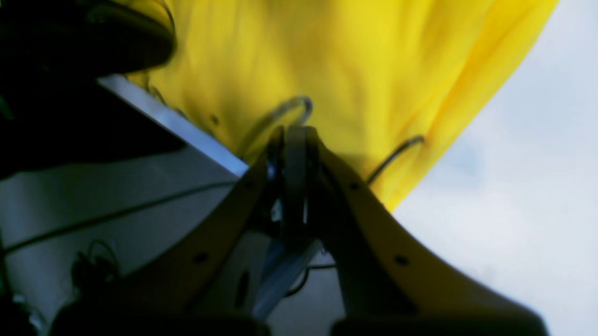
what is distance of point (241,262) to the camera 6.7 centimeters
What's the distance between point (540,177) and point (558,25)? 6.6 centimeters
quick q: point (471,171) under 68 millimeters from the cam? no
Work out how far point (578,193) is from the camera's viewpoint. 11.3 centimeters
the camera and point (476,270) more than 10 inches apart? no
